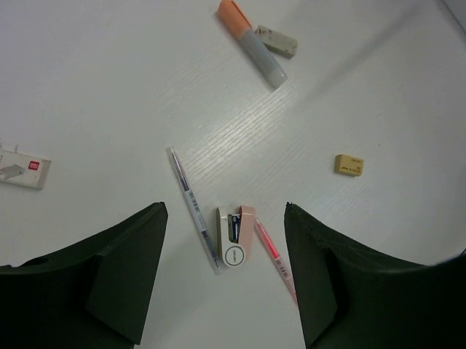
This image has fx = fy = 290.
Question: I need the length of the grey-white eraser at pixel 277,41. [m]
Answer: 0.054 m.

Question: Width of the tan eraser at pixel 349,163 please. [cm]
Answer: 2.5 cm.

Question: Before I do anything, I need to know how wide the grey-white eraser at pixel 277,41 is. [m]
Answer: 0.025 m.

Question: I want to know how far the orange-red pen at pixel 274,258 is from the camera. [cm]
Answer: 33.6 cm.

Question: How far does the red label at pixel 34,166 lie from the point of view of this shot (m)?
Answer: 0.277 m.

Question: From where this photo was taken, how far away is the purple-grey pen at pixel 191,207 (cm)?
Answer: 31.9 cm.

